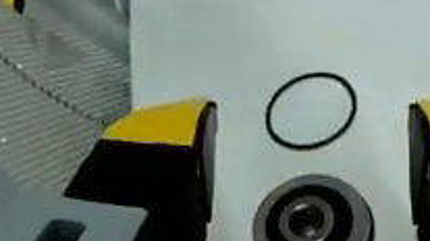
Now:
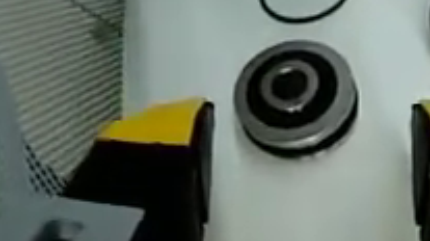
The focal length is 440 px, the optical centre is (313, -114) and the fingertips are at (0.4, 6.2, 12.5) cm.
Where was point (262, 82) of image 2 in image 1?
[280, 218]
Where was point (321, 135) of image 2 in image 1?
out of view
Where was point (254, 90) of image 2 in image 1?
[273, 227]
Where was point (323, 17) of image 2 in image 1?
[330, 142]
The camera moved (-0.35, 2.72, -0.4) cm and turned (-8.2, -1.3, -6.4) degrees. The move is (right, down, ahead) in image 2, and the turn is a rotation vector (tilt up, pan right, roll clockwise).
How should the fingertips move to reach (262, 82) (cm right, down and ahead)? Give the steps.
Same point in image 1: (280, 218)
Lens distortion: too large to triangulate
Depth by eye ~ 14.0 cm
Right of the camera ~ -1.7 cm
Down from the camera ~ 6.7 cm
Offset = (right, down, depth) - fingertips = (-1.7, 6.7, 14.0) - (0.4, 6.2, 12.5) = (-2.1, 0.5, 1.5) cm
Is that point where the fingertips would close? maybe
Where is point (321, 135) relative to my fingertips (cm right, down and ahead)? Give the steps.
Same point in image 1: out of view, so can't triangulate
Depth by eye ~ 12.3 cm
Right of the camera ~ 0.2 cm
Down from the camera ~ 7.9 cm
Offset = (right, down, depth) - fingertips = (0.2, 7.9, 12.3) - (0.4, 6.2, 12.5) = (-0.2, 1.7, -0.2) cm
Is that point where the fingertips would close? maybe
